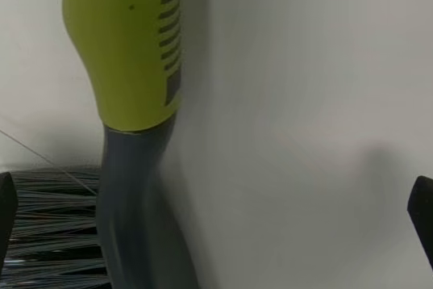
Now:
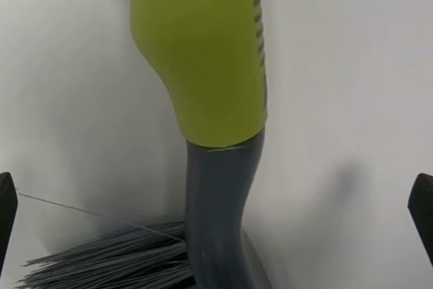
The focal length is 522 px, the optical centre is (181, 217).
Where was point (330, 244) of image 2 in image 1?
[246, 231]
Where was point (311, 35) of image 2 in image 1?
[241, 49]
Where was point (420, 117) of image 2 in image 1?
[334, 146]
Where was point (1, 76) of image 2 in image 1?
out of view
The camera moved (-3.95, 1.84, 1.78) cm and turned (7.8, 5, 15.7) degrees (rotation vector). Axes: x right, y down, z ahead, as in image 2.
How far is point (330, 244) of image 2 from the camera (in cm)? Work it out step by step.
Match in image 1: (246, 231)
Lens distortion: small
Corrected for the turn = (246, 231) rotated by (-7.8, -5, -15.7) degrees = (212, 290)
Disparity in x = 212 - 330 = -118 px
Pixels from centre = 212 - 181 = 31 px
Depth = (focal length × move right - pixels from centre × move ahead) / disparity = (522 × (-3.95) - 31 × 1.78) / (-118) = (-2061.9 - 55.18) / (-118) = -2117.08 / (-118) = 17.9 cm
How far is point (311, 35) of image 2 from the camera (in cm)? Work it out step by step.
Match in image 1: (241, 49)
Lens distortion: small
Corrected for the turn = (241, 49) rotated by (-7.8, -5, -15.7) degrees = (158, 121)
Disparity in x = 158 - 311 = -153 px
Pixels from centre = 158 - 181 = -23 px
Depth = (focal length × move right - pixels from centre × move ahead) / disparity = (522 × (-3.95) - (-23) × 1.78) / (-153) = (-2061.9 - (-40.94)) / (-153) = -2020.96 / (-153) = 13.2 cm
